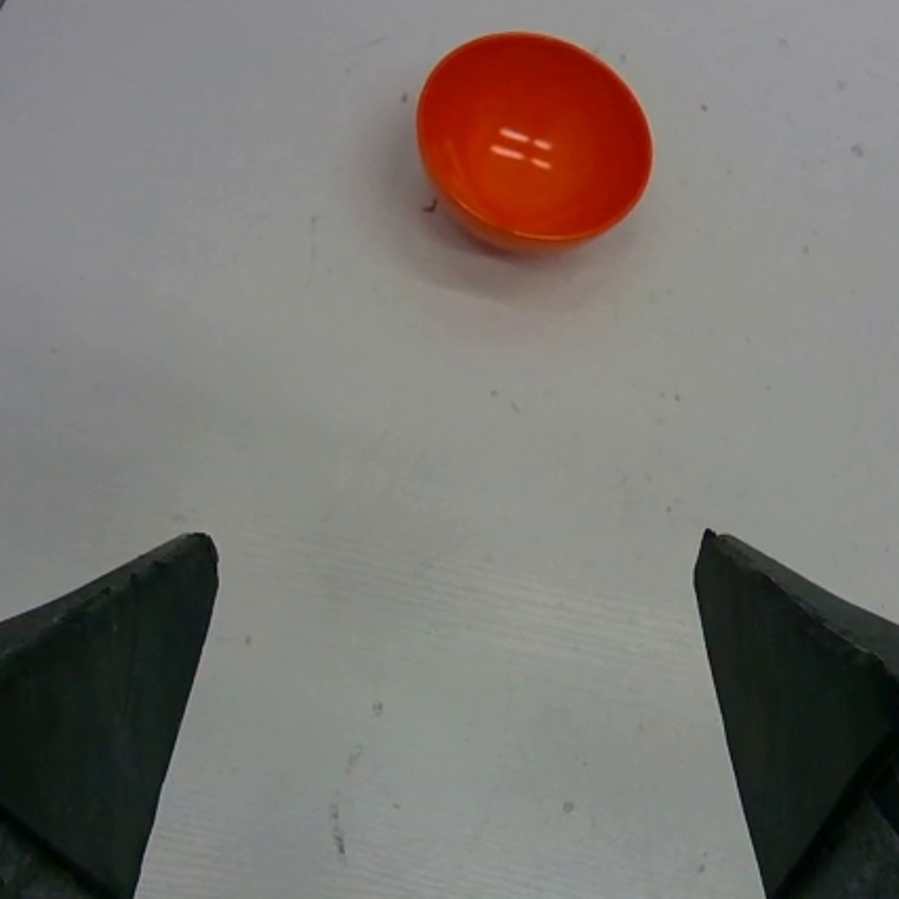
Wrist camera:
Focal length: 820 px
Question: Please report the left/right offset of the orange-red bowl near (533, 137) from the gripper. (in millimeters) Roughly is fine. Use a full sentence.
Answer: The sideways correction needed to align the end effector with the orange-red bowl is 31 millimetres right.

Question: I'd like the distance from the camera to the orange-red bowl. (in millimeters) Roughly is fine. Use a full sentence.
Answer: From where the picture was taken, the orange-red bowl is about 413 millimetres away.

